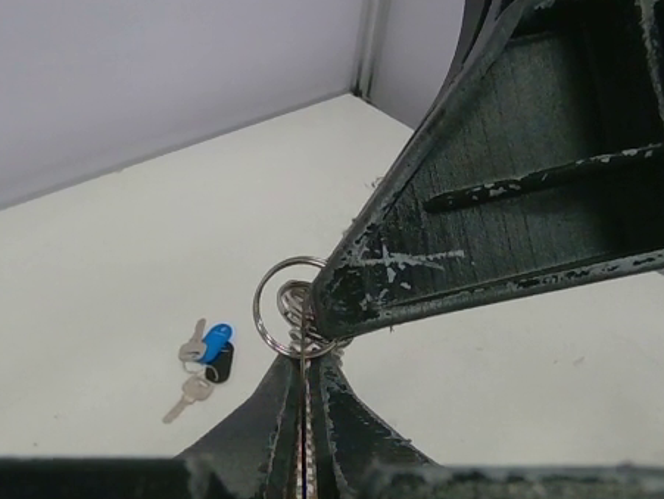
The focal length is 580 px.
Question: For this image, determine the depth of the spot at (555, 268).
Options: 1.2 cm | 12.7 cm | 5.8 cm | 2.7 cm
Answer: 12.7 cm

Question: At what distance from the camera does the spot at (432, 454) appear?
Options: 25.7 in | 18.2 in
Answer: 18.2 in

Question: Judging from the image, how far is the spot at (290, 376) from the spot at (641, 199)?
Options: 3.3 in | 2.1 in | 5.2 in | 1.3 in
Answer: 3.3 in

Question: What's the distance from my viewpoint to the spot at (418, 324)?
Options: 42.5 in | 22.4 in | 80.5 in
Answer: 22.4 in

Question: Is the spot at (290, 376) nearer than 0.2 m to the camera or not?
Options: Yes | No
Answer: Yes

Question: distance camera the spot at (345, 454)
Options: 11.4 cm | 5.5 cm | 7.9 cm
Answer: 7.9 cm

